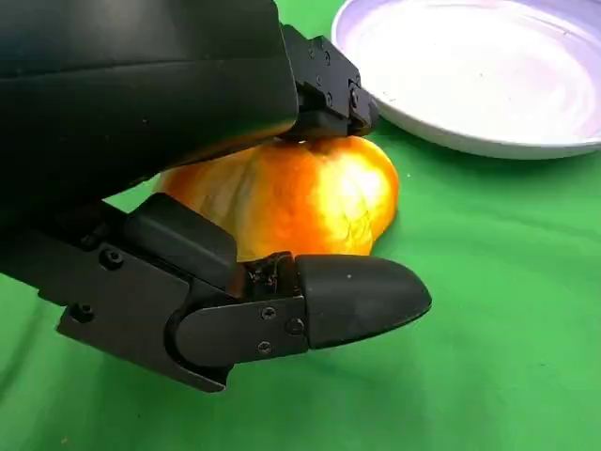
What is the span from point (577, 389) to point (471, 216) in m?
0.078

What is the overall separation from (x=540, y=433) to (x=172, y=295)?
0.126 meters

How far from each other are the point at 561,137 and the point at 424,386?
156 mm

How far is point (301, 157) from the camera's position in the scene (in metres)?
0.128

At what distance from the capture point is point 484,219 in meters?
0.171

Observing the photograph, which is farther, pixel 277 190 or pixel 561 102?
pixel 561 102

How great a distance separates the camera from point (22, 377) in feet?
0.441

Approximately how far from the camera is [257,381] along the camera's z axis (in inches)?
5.21

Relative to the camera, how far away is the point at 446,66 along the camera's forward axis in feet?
0.788

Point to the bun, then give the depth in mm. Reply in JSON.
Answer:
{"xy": [292, 192], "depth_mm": 125}

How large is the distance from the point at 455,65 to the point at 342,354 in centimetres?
20.4

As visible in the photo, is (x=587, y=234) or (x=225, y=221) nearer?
(x=225, y=221)

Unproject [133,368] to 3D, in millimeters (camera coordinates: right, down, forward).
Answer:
(-63, 53, 136)

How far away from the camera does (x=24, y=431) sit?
124 mm

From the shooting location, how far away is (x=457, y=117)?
8.25 inches

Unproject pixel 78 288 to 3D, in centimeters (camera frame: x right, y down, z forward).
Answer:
(-4.5, 1.2, 7.3)

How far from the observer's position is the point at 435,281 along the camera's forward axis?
15.4cm

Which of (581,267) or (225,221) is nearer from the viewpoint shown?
(225,221)
